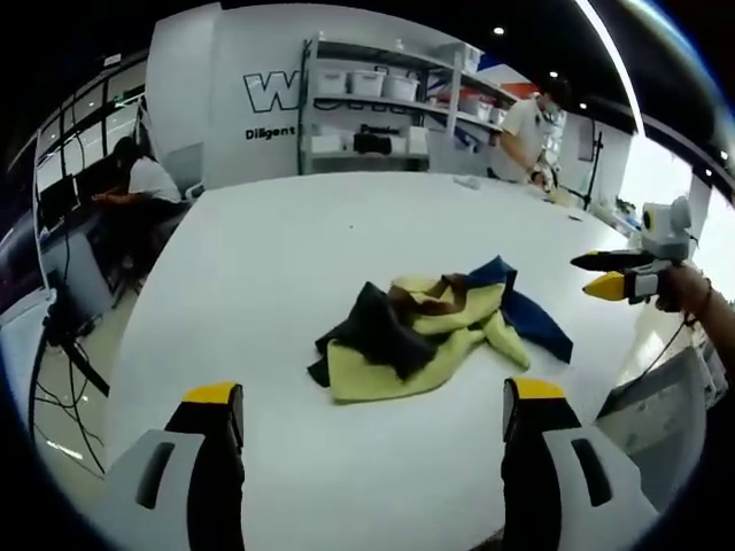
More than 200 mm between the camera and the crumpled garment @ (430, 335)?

yes

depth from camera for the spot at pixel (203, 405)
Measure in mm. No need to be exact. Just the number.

72

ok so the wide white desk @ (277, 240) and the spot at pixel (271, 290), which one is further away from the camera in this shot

wide white desk @ (277, 240)

